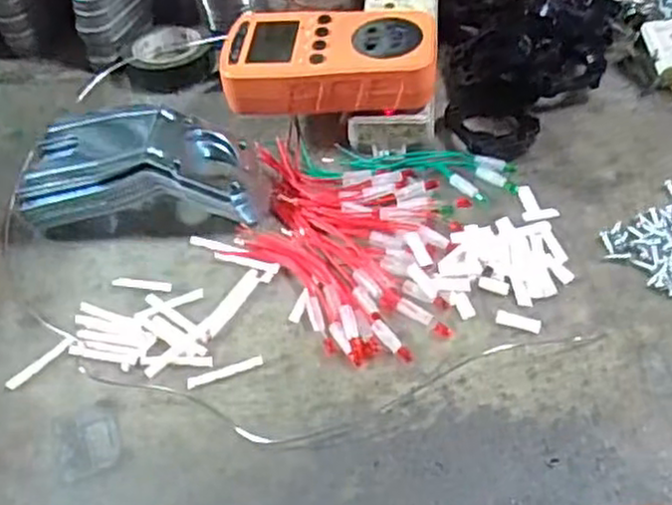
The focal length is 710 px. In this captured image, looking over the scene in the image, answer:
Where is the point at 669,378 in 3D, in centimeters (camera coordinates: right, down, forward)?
(15.9, 6.0, 34.2)

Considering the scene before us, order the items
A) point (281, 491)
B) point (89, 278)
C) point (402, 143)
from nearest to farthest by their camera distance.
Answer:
point (281, 491)
point (89, 278)
point (402, 143)

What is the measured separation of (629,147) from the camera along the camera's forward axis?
0.447 m

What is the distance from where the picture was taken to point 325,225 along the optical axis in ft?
1.347

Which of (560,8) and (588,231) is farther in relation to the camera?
(560,8)

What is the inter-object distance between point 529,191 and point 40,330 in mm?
288

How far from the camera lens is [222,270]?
40.1 centimetres

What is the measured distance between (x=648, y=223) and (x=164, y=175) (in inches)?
10.59

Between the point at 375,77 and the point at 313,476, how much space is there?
8.78 inches

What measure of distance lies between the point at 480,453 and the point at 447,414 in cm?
2.3

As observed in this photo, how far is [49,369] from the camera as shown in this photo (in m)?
0.364

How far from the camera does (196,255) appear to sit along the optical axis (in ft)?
1.343

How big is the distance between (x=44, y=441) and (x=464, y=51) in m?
0.361

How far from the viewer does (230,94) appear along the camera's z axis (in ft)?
1.402

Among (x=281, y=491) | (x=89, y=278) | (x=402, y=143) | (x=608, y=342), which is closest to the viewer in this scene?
(x=281, y=491)

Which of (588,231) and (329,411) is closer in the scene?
(329,411)

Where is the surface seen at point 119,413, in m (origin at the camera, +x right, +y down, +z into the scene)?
(-0.106, 0.079, 0.350)

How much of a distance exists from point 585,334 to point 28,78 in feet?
1.404

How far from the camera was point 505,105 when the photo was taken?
1.550ft

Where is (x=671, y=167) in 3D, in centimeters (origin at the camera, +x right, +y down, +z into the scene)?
(20.3, -5.1, 43.2)

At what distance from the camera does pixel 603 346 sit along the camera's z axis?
0.356 metres

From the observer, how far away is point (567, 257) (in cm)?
39.0

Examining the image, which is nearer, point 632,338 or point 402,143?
point 632,338
